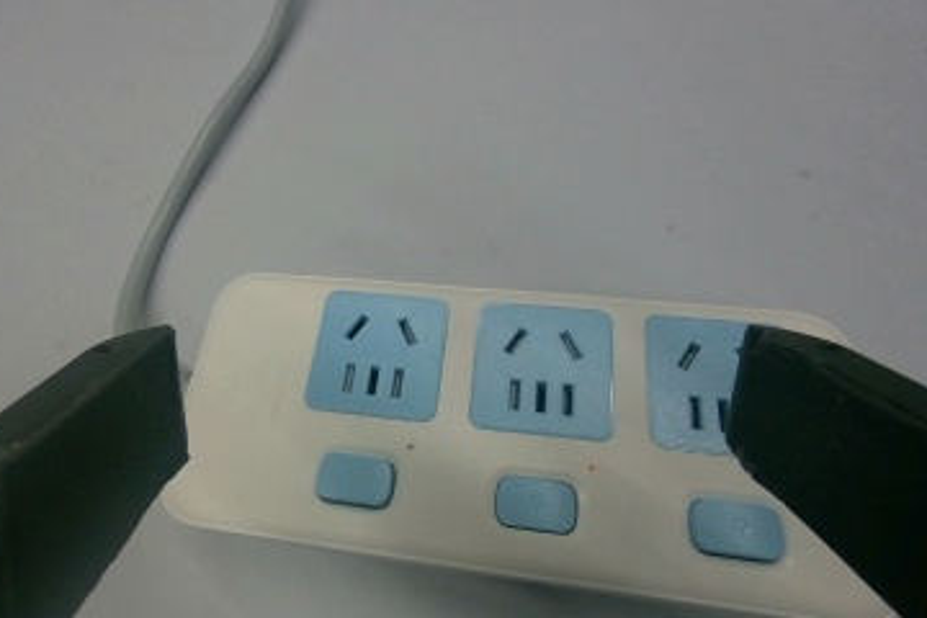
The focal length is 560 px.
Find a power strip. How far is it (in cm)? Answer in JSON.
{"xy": [475, 431], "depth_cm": 13.6}
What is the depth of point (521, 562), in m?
0.12
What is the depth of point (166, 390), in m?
0.08
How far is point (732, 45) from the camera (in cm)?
22.1
